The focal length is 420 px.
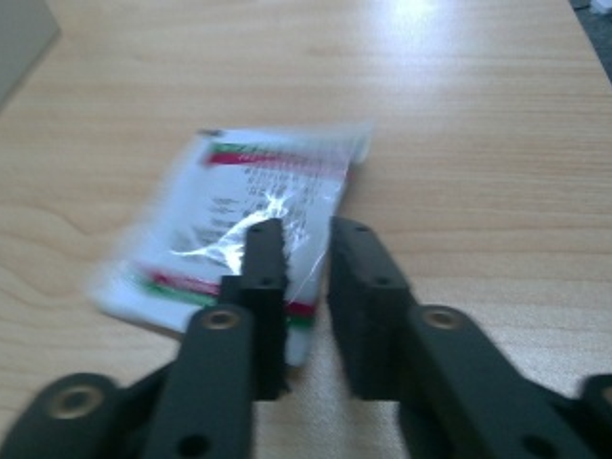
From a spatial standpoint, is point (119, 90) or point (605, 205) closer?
point (605, 205)

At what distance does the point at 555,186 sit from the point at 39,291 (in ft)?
0.59

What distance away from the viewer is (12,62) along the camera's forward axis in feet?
0.65

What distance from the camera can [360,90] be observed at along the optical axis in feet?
0.59

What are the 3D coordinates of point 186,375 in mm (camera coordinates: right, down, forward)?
(-16, 20, 54)

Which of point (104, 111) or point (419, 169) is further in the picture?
point (104, 111)

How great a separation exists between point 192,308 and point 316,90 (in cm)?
11.1

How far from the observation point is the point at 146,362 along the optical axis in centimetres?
11.9

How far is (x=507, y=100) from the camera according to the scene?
17.0 centimetres

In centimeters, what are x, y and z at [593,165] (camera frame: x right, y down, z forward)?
(9.8, -2.2, 15.0)

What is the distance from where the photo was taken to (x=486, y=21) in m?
0.20

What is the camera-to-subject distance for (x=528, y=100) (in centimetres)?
16.9

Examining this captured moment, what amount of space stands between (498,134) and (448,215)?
4.3cm

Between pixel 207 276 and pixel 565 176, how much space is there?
0.408 ft

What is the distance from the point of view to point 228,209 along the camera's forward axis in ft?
0.46

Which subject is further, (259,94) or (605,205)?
(259,94)

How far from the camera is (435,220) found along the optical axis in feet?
0.47

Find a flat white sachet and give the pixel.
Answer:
(249, 224)
